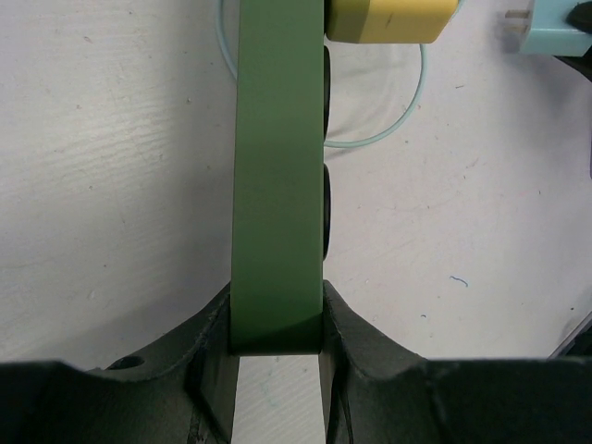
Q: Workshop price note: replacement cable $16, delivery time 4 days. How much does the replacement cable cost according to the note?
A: The replacement cable costs $16.
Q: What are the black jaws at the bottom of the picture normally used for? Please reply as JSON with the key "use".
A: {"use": "gripping and holding objects"}
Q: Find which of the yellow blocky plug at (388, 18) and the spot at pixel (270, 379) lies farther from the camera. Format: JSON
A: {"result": "spot at pixel (270, 379)"}
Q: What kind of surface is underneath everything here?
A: It is a plain, pale surface with scuffs and small marks on it.
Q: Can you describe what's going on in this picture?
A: A long green block is between the black fingers of a gripper, seen from close up. A yellow blocky object sits beside it at the top, with a thin pale cable looping behind. Part of a pale teal object shows in the top right corner, and everything is over a scuffed, light-coloured surface.
